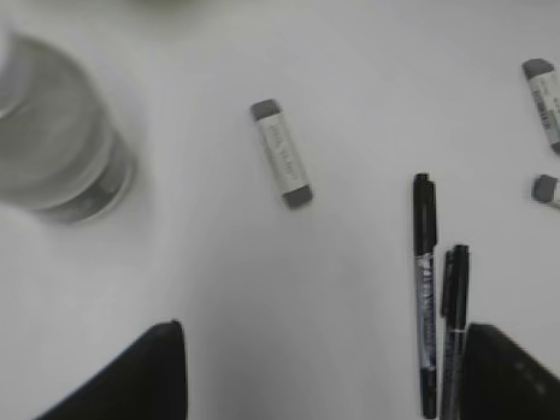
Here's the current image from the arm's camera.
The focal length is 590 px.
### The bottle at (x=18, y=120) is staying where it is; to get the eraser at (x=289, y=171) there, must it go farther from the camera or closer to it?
closer

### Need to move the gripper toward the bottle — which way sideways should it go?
left

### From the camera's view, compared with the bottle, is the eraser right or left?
right

